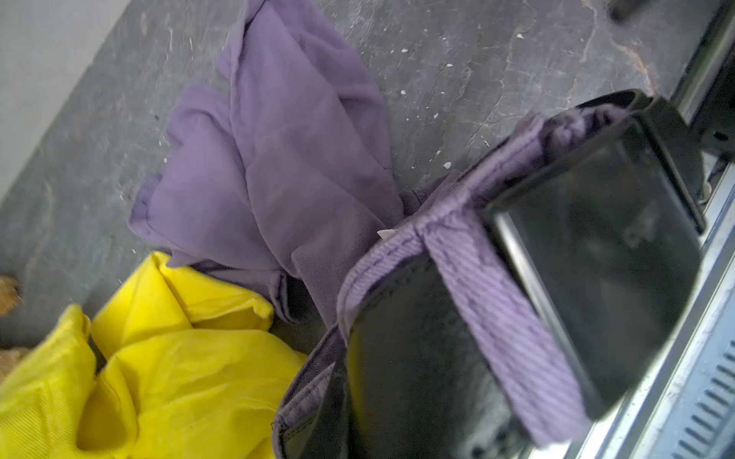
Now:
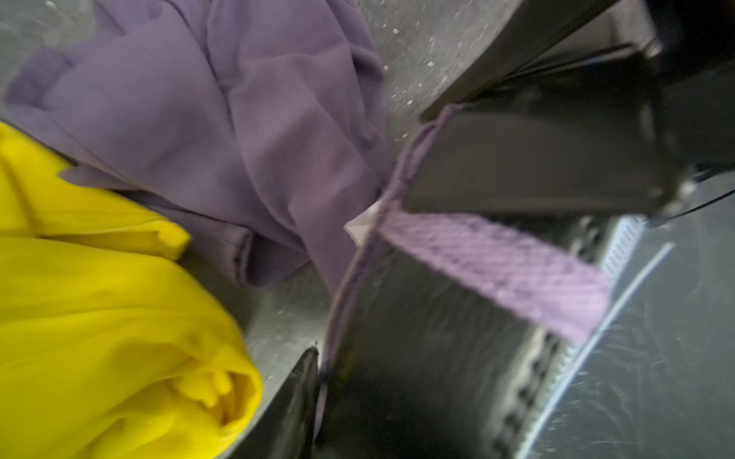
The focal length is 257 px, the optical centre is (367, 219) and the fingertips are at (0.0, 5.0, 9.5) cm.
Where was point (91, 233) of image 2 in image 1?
[216, 316]
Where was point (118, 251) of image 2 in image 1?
[231, 330]
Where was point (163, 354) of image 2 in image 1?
[265, 417]
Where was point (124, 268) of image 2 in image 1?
[236, 344]
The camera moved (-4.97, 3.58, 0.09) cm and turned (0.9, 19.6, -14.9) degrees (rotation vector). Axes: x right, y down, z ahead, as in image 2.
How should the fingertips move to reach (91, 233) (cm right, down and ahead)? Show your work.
Match in image 1: (216, 316)
Lens distortion: small
With the camera's turn undone = (216, 316) rotated by (-0.9, -19.6, 14.9) degrees = (27, 285)
Parallax in x = 27 - 91 = -64 px
Pixels from centre = 27 - 367 = -340 px
Depth = (focal length * move right - pixels from centre * move ahead) / parallax = (257 * (-4.97) - (-340) * 0.09) / (-64) = (-1277.29 - (-30.6)) / (-64) = -1246.69 / (-64) = 19.5 cm
Right of the camera = (x - centre x) * depth / focal length = (91 - 367) * 19.5 / 257 = -20.9 cm
Down from the camera = (y - centre y) * depth / focal length = (233 - 219) * 19.5 / 257 = 1.1 cm
Offset = (right, down, depth) - fingertips = (-20.9, 1.1, 19.5) - (0.0, 5.0, 9.5) = (-20.9, -3.9, 10.0) cm
If I closed now, would that point be between the fingertips? no
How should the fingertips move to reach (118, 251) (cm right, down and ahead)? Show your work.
Match in image 1: (231, 330)
Lens distortion: small
With the camera's turn undone = (231, 330) rotated by (-0.9, -19.6, 14.9) degrees = (48, 307)
Parallax in x = 48 - 118 = -70 px
Pixels from centre = 48 - 367 = -319 px
Depth = (focal length * move right - pixels from centre * move ahead) / parallax = (257 * (-4.97) - (-319) * 0.09) / (-70) = (-1277.29 - (-28.71)) / (-70) = -1248.58 / (-70) = 17.8 cm
Right of the camera = (x - centre x) * depth / focal length = (118 - 367) * 17.8 / 257 = -17.2 cm
Down from the camera = (y - centre y) * depth / focal length = (251 - 219) * 17.8 / 257 = 2.2 cm
Offset = (right, down, depth) - fingertips = (-17.2, 2.2, 17.8) - (0.0, 5.0, 9.5) = (-17.2, -2.8, 8.3) cm
If I closed now, would that point be between the fingertips? no
